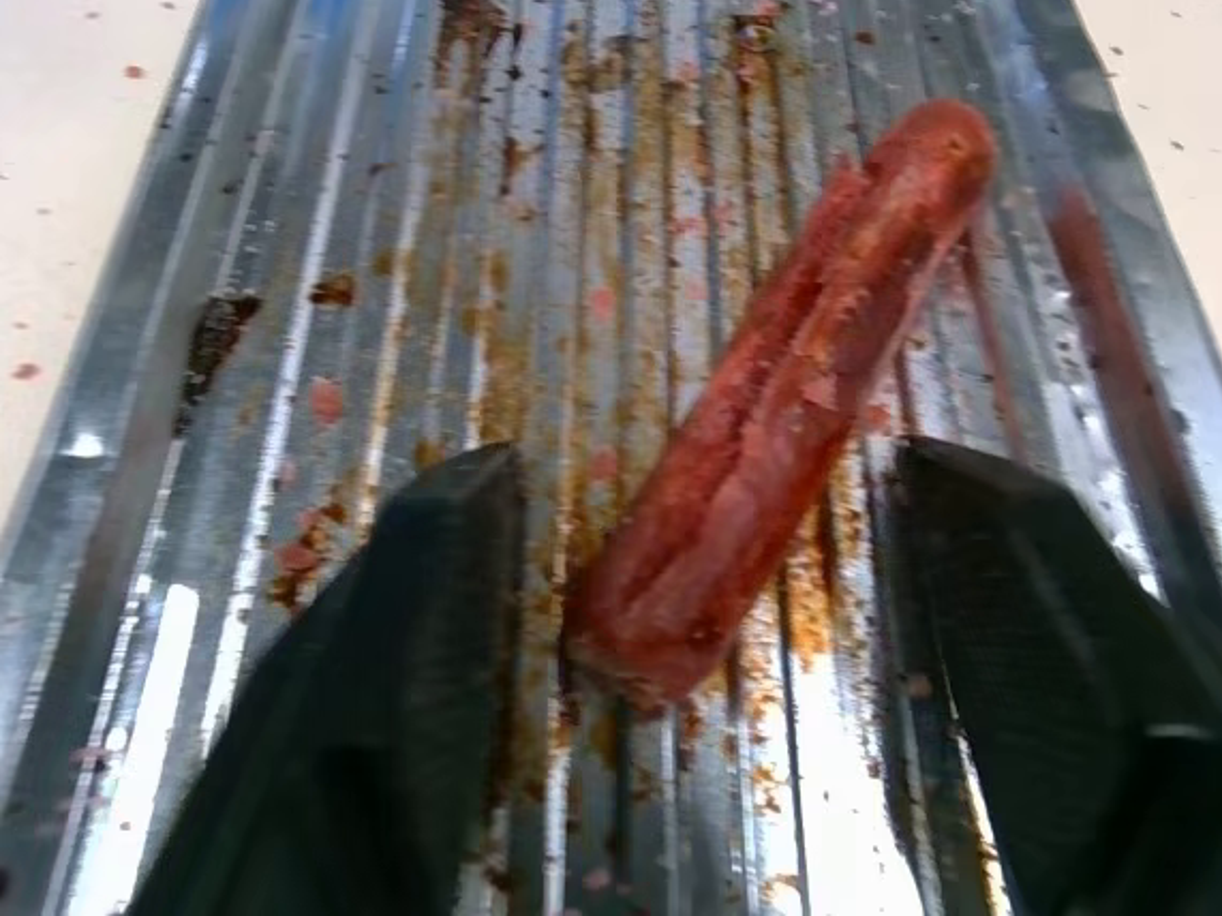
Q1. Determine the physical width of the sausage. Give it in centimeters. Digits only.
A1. 1.7

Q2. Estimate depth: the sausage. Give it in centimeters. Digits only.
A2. 9.6

